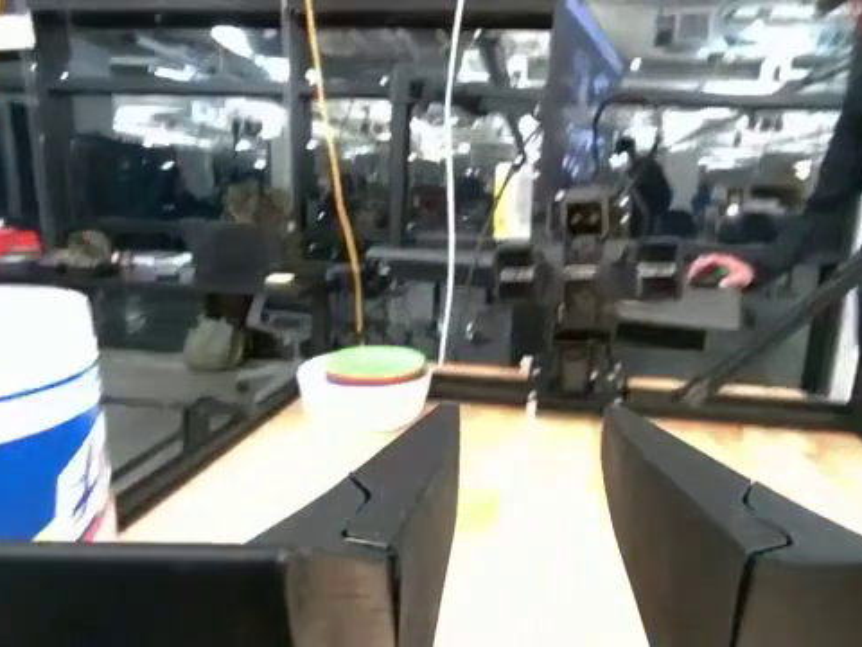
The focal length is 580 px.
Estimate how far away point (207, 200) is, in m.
3.38
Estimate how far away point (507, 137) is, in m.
3.37
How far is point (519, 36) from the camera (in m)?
3.32
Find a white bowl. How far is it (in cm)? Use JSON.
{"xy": [349, 407], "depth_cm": 68.1}
